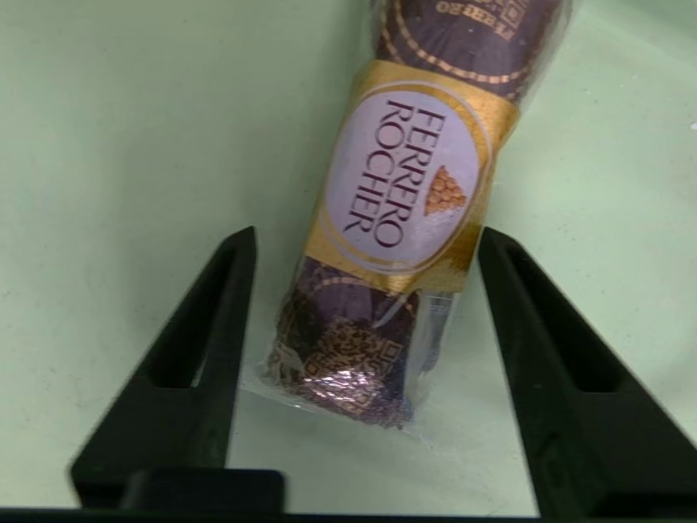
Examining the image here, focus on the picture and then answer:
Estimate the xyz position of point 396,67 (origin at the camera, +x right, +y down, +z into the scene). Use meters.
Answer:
(0.009, -0.038, 0.094)

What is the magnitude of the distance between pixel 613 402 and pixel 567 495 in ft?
0.06

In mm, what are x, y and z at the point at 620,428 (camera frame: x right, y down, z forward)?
(42, 26, 74)

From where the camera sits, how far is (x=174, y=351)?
0.285 ft

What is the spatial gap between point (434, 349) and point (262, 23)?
0.307 ft

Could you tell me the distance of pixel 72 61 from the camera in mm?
119

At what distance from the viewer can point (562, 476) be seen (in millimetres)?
78

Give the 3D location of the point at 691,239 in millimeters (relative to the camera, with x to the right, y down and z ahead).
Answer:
(96, -6, 136)

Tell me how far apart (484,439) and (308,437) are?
0.174 ft

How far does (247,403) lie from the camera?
0.14 m

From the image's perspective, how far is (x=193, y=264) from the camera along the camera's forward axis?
130 mm

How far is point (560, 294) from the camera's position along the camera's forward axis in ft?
0.33

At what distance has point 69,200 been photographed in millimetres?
125

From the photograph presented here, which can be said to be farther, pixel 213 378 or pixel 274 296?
pixel 274 296

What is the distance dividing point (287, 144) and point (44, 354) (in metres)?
0.09

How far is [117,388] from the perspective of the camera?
0.13m

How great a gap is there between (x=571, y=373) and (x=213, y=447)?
68mm

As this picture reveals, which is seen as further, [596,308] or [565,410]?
[596,308]

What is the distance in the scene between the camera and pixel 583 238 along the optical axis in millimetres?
134

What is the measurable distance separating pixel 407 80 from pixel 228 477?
0.08 m

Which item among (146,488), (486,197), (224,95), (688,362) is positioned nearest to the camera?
(146,488)

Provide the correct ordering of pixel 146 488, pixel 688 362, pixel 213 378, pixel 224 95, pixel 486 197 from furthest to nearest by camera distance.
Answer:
1. pixel 688 362
2. pixel 224 95
3. pixel 486 197
4. pixel 213 378
5. pixel 146 488

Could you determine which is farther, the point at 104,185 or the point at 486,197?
the point at 104,185
